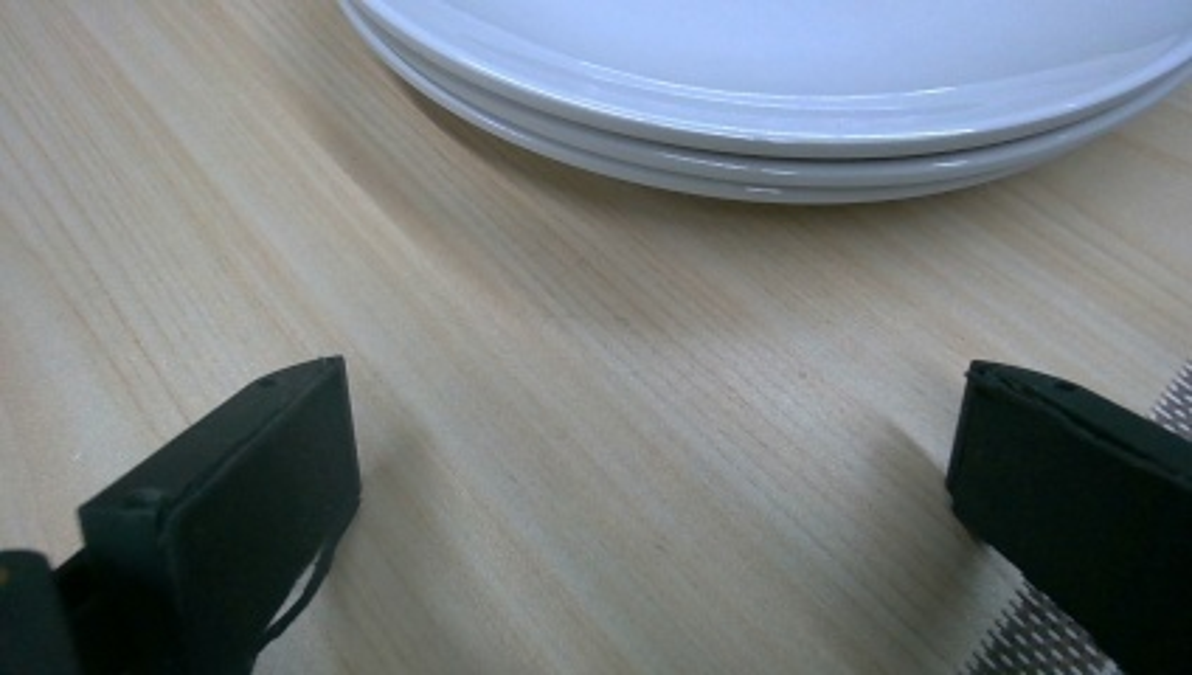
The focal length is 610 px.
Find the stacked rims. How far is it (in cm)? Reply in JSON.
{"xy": [785, 127], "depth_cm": 9.3}
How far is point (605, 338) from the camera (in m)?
0.109
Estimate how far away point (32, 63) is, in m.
0.144
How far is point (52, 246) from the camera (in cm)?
12.0
